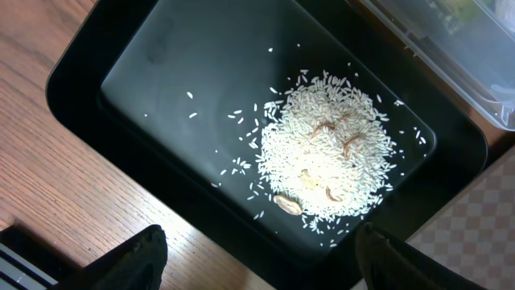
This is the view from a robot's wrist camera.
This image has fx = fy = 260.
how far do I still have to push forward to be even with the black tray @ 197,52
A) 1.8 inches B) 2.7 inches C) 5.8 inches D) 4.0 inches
C
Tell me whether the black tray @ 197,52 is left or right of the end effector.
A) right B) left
B
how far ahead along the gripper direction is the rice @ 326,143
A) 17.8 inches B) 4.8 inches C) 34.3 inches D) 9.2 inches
B
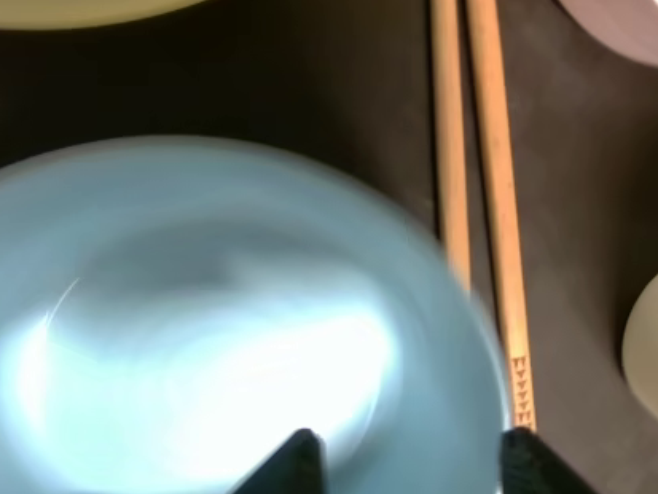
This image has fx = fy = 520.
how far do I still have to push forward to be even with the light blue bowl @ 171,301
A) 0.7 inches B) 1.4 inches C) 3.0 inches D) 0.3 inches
B
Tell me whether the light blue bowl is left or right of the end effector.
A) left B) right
A
